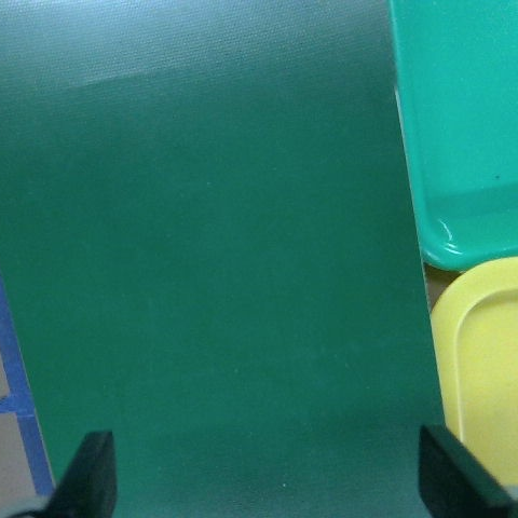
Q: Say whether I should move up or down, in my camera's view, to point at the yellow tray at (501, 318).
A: up
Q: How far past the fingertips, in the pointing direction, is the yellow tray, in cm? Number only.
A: 9.1
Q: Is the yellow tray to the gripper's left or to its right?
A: right
